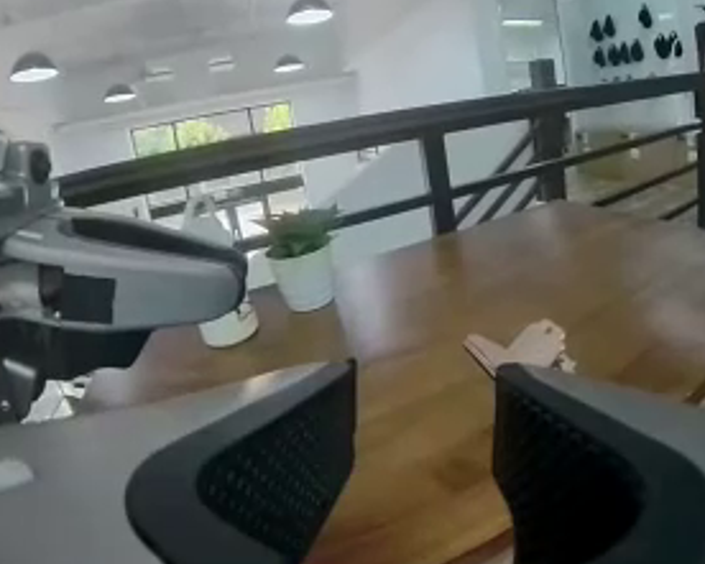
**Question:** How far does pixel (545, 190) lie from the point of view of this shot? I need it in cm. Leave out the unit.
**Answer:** 268

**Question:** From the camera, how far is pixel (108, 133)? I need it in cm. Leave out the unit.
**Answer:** 615

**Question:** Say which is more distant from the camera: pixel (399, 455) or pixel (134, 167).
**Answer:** pixel (134, 167)

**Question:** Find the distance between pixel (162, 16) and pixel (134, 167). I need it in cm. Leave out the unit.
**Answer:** 573

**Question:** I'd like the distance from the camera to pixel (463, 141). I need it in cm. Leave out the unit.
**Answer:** 247

